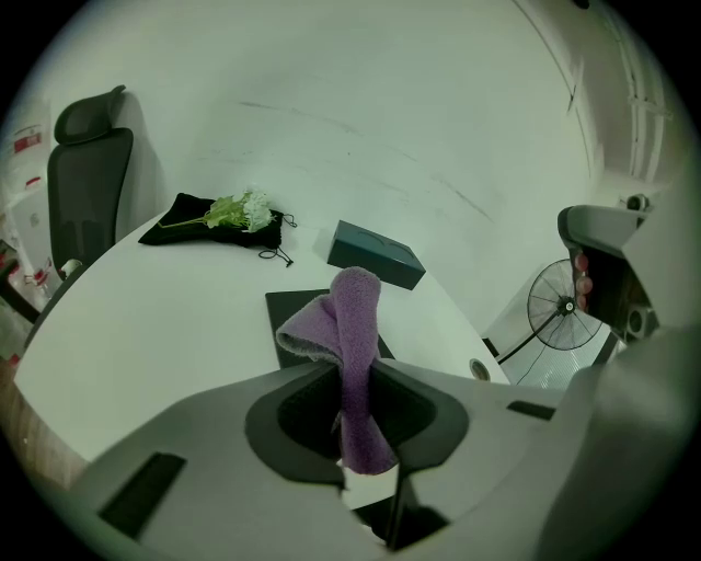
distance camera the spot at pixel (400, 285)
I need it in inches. 16.7 inches
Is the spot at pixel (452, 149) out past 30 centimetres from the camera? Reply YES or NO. YES
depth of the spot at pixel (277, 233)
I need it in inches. 12.9 inches
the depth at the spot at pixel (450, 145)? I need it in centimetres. 40.8 centimetres
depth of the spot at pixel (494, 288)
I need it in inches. 39.0 inches
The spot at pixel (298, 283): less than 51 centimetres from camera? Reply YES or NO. YES
